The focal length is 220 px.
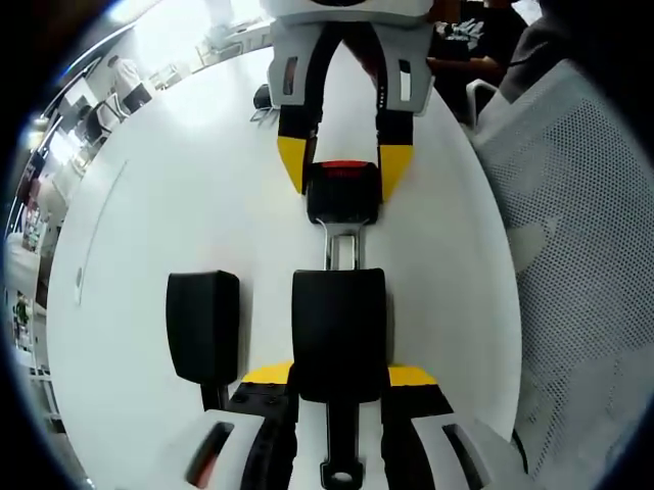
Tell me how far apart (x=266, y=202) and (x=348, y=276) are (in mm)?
92

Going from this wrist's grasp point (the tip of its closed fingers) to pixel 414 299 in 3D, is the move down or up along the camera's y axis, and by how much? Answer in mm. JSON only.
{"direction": "up", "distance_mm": 34}

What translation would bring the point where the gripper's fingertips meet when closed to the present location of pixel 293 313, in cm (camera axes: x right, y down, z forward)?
(-2.5, -3.1, -0.9)

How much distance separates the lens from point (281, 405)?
6.6 cm

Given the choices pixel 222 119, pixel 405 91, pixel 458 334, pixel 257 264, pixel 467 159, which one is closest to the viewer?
pixel 405 91

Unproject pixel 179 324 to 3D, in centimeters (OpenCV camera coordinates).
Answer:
(-9.6, 3.9, 10.2)

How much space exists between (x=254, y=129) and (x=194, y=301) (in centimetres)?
18.1

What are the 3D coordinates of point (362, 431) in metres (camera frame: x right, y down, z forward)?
(0.016, 0.106, 0.103)

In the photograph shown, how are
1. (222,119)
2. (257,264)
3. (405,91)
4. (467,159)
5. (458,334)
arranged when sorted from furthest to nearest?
(222,119), (467,159), (257,264), (458,334), (405,91)

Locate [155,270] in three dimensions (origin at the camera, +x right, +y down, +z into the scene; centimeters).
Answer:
(-16.1, 0.9, 14.3)

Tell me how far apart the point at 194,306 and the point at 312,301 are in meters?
0.071

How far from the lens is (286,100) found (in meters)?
0.109

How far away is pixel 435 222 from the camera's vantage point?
14.2 centimetres

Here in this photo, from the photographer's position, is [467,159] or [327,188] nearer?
[327,188]

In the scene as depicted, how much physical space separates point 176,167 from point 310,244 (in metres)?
0.195

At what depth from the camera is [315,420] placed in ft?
0.349

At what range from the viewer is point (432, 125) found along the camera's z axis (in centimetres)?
17.7

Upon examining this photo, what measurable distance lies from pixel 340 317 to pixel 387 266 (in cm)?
5.0

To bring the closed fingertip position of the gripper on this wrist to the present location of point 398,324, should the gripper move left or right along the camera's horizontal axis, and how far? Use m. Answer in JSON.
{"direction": "right", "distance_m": 0.033}

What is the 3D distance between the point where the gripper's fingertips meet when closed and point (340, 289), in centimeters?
4.5

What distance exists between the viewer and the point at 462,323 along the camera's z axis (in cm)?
12.0

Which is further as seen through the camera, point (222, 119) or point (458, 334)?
point (222, 119)

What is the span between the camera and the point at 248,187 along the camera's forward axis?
161 mm

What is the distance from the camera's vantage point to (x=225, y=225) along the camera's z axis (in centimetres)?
15.1

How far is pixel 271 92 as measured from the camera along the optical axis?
0.342 ft

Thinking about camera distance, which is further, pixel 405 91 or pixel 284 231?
pixel 284 231

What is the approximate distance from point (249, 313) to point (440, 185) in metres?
0.170
